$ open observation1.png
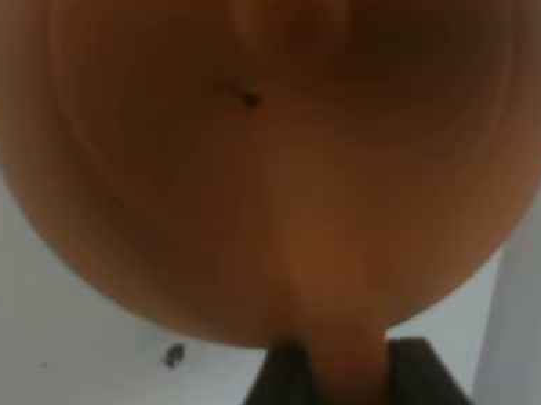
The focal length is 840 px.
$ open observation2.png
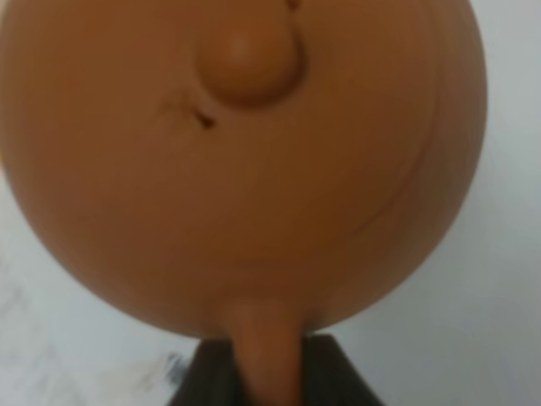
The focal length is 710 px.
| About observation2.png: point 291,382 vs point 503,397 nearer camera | point 291,382 |
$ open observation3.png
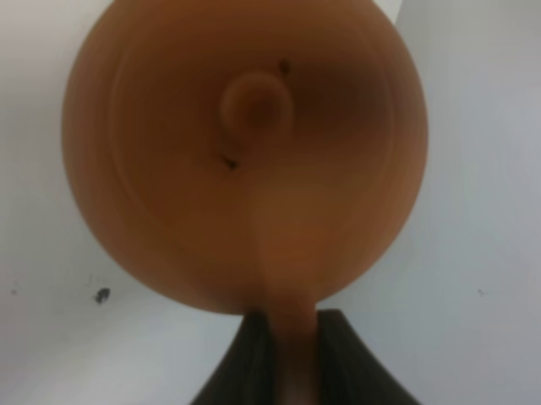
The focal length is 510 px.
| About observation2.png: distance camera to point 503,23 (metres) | 0.351 |
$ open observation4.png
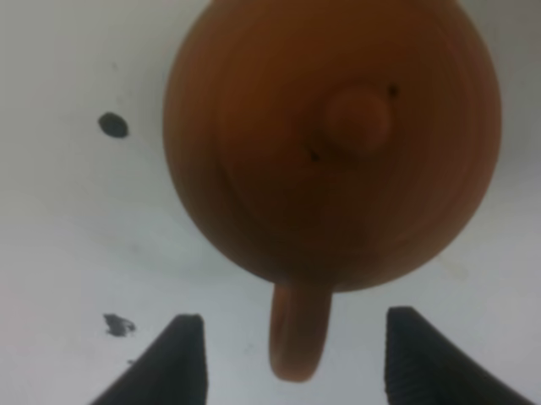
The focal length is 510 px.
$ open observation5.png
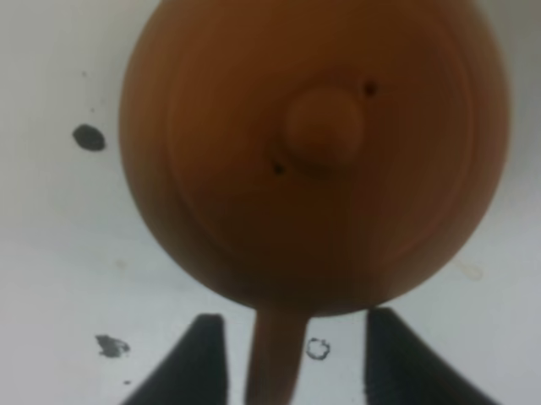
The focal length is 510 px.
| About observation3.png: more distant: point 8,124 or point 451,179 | point 451,179 |
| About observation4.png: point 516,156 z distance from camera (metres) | 0.192 |
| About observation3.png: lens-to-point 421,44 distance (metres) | 0.347 |
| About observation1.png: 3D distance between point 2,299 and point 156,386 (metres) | 0.060 |
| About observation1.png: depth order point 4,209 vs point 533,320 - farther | point 533,320 |
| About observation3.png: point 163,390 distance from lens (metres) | 0.290 |
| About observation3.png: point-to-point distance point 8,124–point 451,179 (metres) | 0.287 |
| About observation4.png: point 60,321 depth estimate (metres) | 0.196 |
